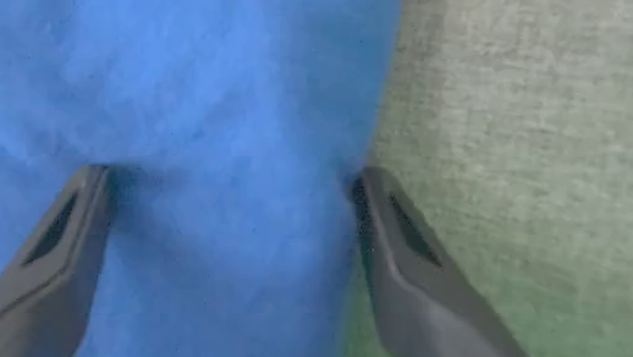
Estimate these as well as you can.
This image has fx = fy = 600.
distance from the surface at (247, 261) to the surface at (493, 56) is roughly 2.0 inches
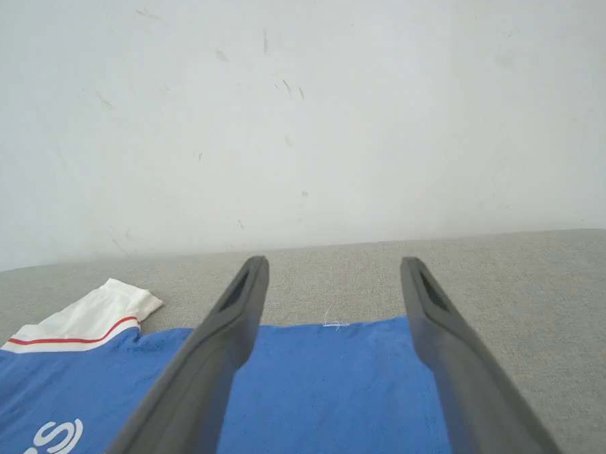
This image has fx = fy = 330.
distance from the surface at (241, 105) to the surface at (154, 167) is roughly 7.7 inches
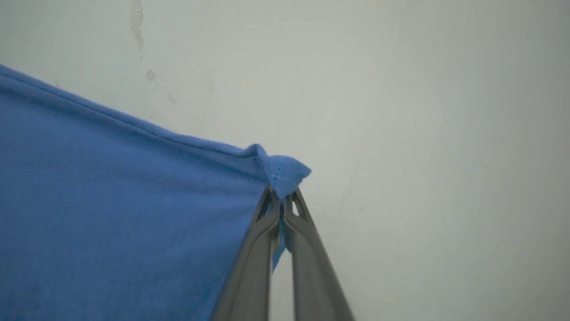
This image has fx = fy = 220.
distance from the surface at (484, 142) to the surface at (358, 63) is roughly 8.4 inches
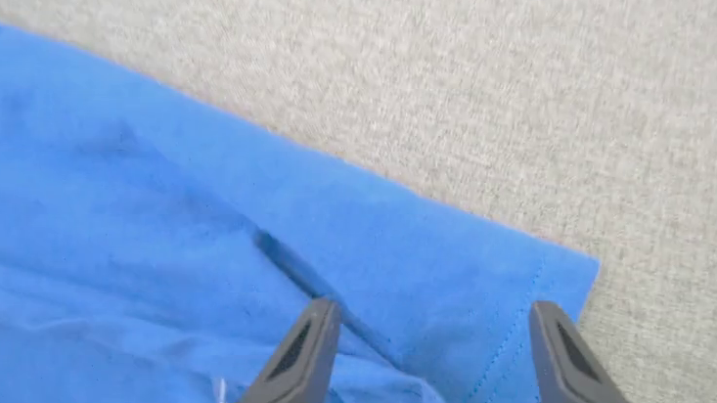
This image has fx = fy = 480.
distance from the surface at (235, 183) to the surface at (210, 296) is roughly 1.4 inches
